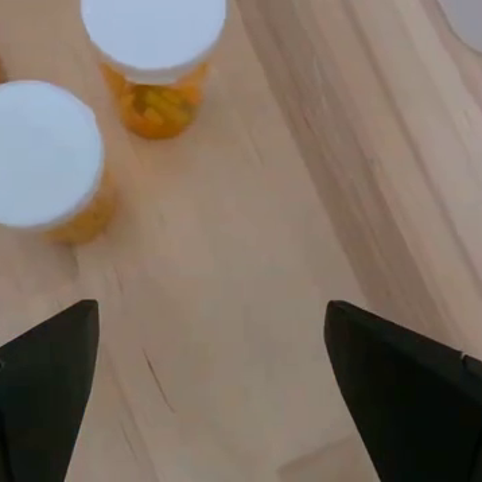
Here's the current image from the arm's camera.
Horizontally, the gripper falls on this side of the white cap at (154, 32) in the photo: right
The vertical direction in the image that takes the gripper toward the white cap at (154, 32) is up.
